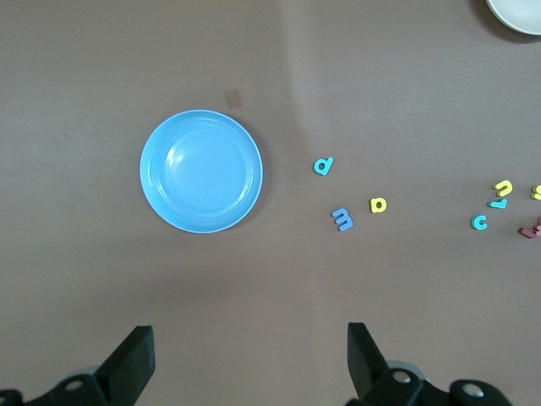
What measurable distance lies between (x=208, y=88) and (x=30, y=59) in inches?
11.50

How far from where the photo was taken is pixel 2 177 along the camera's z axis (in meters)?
0.554

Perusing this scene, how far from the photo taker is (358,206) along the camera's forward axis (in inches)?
21.88

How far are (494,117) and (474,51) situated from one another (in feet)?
0.364

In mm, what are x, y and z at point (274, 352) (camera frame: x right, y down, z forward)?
(2, 264, 592)

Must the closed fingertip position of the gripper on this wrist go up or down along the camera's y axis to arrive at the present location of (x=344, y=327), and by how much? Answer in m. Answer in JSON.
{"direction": "down", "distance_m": 0.154}

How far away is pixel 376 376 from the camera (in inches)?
4.41

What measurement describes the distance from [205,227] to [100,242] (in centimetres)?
19.3

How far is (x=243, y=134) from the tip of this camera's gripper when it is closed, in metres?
0.401

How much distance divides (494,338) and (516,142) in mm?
347

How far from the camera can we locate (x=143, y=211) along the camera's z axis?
0.560m

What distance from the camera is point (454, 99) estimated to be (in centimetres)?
53.0

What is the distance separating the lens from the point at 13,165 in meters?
0.552

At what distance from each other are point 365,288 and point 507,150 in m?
0.330

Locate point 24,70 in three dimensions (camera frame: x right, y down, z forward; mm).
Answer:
(-407, -222, 531)

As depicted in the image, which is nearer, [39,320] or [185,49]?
[185,49]

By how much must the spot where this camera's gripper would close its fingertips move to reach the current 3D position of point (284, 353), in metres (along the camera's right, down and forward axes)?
(0.031, 0.203, 0.428)

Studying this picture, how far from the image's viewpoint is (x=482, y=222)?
1.809 ft

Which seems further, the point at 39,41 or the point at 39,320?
the point at 39,320

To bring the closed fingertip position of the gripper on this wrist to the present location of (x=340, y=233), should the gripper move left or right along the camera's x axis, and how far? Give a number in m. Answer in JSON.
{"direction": "right", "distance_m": 0.125}

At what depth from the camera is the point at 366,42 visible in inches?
20.46

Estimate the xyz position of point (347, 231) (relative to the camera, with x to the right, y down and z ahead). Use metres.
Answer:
(0.126, 0.042, 0.561)

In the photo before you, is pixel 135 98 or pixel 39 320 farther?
pixel 39 320

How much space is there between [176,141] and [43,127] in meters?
0.228

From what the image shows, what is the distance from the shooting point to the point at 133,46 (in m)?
0.524
